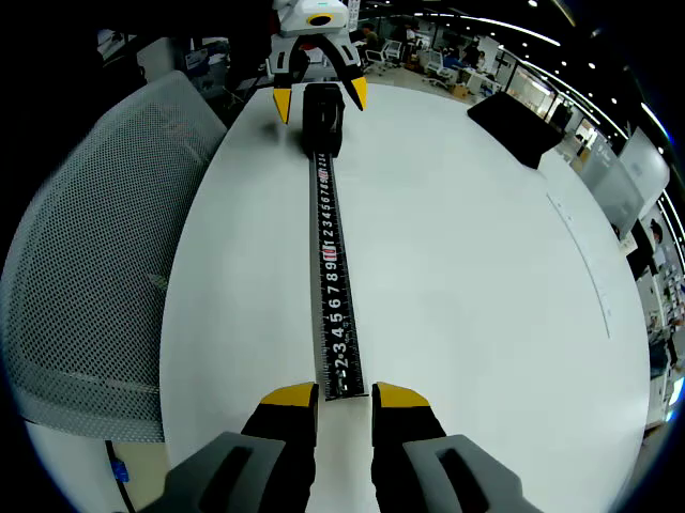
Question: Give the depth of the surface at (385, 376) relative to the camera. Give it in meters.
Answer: Approximately 0.140 m.

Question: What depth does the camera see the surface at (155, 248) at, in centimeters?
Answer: Approximately 16.7 cm.

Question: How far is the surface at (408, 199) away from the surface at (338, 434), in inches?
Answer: Approximately 8.4 in.

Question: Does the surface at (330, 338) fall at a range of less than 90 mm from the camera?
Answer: No.

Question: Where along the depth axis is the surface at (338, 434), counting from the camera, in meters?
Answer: Approximately 0.119 m.

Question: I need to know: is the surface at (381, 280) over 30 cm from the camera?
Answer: No.

